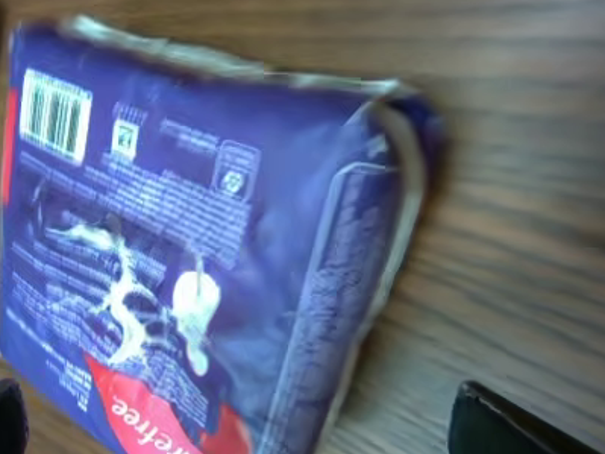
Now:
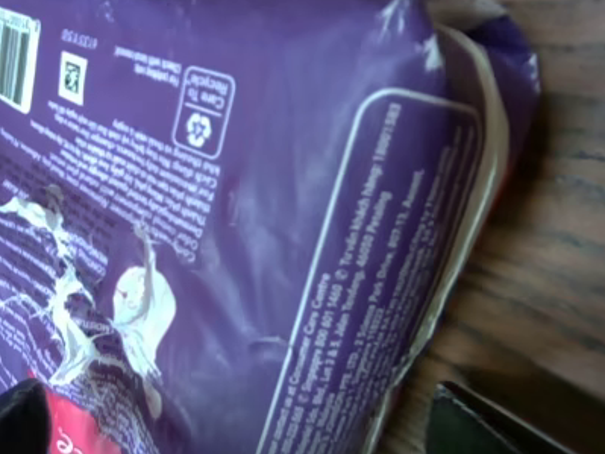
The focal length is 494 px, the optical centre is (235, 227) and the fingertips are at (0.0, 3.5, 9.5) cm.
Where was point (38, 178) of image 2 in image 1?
[97, 209]
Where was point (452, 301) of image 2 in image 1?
[397, 280]
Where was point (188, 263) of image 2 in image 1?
[231, 267]
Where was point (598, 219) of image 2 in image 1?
[480, 220]
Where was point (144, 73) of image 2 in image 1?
[189, 140]
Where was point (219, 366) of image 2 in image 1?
[255, 333]
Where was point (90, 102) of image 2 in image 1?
[142, 156]
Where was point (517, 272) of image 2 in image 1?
[435, 257]
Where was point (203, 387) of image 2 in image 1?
[244, 348]
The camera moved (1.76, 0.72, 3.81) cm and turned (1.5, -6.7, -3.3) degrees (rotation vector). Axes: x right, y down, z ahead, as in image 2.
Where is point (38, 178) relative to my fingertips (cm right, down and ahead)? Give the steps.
Match in image 1: (97, 209)
Lens distortion: small
With the camera's turn undone = (97, 209) rotated by (-1.5, 6.7, 3.3) degrees = (158, 216)
Shift in x = 158 - 38 = 120 px
Pixels from centre = 158 - 235 = -77 px
Depth = (focal length * move right - pixels from centre * move ahead) / shift = (494 * 1.76 - (-77) * 3.81) / 120 = (869.44 - (-293.37)) / 120 = 1162.81 / 120 = 9.7 cm
Right of the camera = (x - centre x) * depth / focal length = (38 - 235) * 9.7 / 494 = -3.9 cm
Down from the camera = (y - centre y) * depth / focal length = (178 - 227) * 9.7 / 494 = -1.0 cm
Offset = (right, down, depth) - fingertips = (-3.9, -1.0, 9.7) - (0.0, 3.5, 9.5) = (-3.9, -4.5, 0.2) cm
Between the fingers? no
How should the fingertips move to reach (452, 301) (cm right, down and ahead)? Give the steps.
Match in image 1: (397, 280)
Lens distortion: small
With the camera's turn undone = (397, 280) rotated by (-1.5, 6.7, 3.3) degrees = (461, 307)
Shift in x = 461 - 452 = 9 px, too small to triangulate
Depth by eye ≈ 10.4 cm
Right of the camera = (x - centre x) * depth / focal length = (452 - 235) * 10.4 / 494 = 4.6 cm
Down from the camera = (y - centre y) * depth / focal length = (301 - 227) * 10.4 / 494 = 1.6 cm
Offset = (right, down, depth) - fingertips = (4.6, 1.6, 10.4) - (0.0, 3.5, 9.5) = (4.6, -1.9, 0.9) cm
Between the fingers? no
